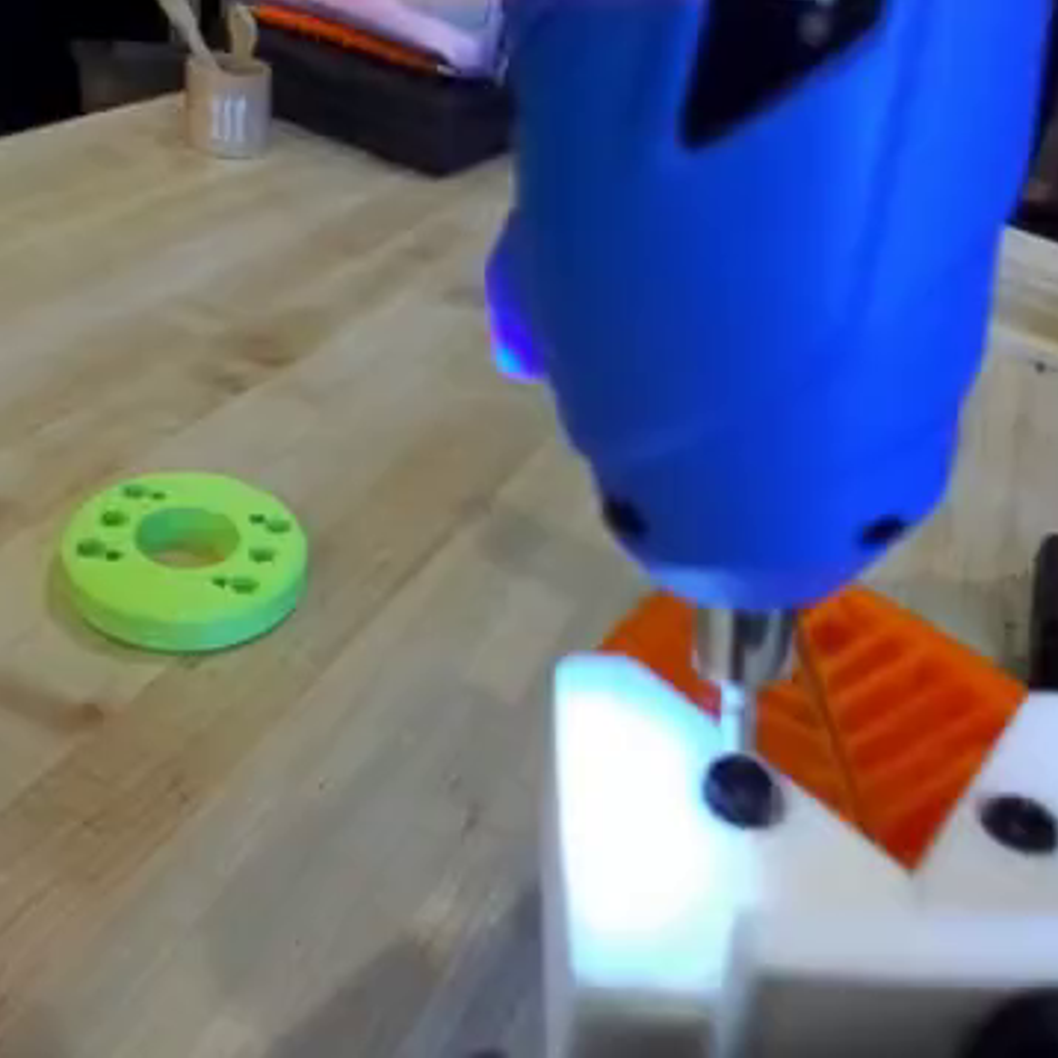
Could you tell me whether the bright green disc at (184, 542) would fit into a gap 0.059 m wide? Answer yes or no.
No
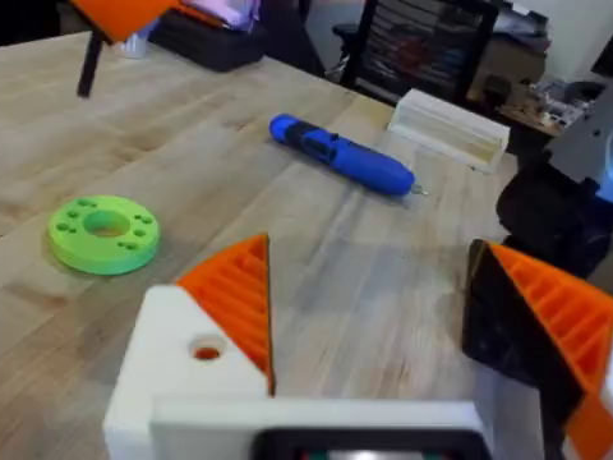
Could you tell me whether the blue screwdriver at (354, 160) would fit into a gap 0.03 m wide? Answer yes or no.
No
